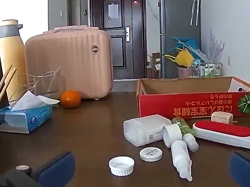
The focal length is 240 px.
Edge to edge, how wide is the white ribbed cap at pixel [121, 166]?
=> 0.041 meters
What's the camera depth reading for the white squeeze bottle at pixel [181, 156]?
=> 0.389 meters
Tell me the distance from the viewpoint to the flat white lid at pixel [151, 155].
=> 0.428 meters
